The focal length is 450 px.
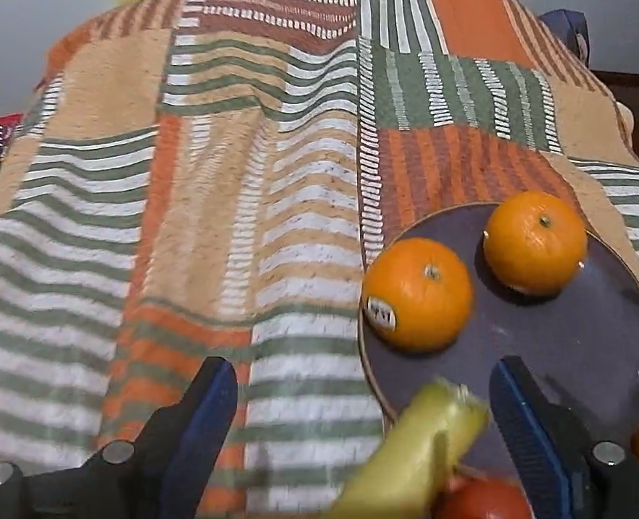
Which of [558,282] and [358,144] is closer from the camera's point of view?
[558,282]

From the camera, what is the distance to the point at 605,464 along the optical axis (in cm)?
6.4

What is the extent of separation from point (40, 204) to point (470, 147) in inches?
13.58

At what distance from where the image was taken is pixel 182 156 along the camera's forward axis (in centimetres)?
33.7

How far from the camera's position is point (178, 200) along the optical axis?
296mm

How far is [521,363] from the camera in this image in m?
0.101

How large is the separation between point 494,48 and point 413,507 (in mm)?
470

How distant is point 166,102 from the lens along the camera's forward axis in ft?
1.173

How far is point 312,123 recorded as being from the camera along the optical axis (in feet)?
1.141

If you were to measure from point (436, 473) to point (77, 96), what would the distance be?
0.422 meters

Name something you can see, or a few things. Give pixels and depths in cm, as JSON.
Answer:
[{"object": "dark plate", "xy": [575, 347], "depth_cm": 24.1}, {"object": "striped bedspread", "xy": [191, 231], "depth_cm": 28.8}]

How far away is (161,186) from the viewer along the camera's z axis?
0.324 meters

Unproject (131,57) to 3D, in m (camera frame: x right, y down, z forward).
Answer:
(-0.186, -0.192, 0.371)

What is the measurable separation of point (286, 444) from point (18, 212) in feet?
0.807

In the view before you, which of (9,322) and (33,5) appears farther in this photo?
(33,5)

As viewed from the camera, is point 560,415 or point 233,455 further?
point 233,455

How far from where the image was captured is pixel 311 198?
0.295 metres

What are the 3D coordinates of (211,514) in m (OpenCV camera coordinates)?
(-0.057, 0.126, 0.191)
